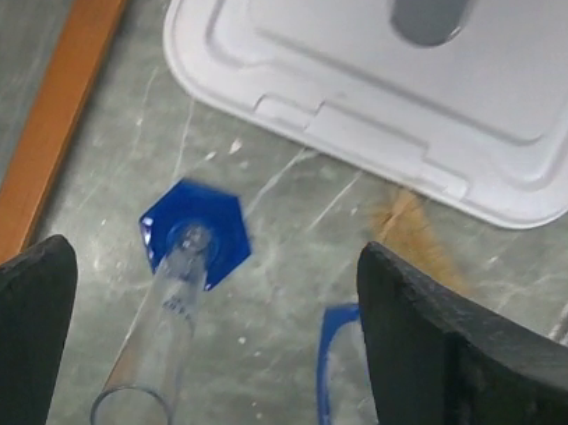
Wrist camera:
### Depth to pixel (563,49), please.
28.2cm.

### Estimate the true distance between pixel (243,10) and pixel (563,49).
14.8cm.

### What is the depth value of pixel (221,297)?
31.4cm.

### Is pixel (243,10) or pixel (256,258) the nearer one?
Pixel (243,10).

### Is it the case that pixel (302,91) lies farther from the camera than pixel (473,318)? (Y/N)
Y.

